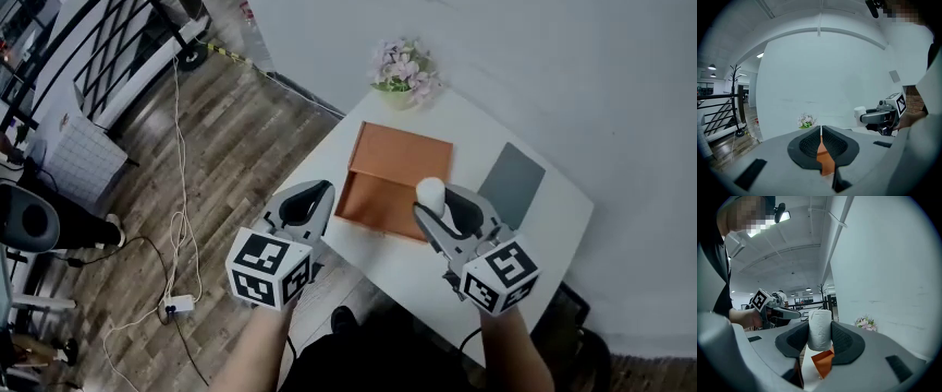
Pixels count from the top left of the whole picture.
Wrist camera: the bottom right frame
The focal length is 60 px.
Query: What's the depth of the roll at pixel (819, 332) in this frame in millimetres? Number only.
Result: 94
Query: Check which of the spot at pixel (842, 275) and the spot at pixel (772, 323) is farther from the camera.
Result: spot at pixel (842, 275)
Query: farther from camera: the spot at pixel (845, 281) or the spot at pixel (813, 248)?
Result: spot at pixel (813, 248)
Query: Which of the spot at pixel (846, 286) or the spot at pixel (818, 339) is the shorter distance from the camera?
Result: spot at pixel (818, 339)
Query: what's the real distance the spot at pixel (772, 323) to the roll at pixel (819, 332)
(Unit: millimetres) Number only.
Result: 202
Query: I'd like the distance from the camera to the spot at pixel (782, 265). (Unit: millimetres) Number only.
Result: 3315
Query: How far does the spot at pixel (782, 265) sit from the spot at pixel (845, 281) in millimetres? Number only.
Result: 4182
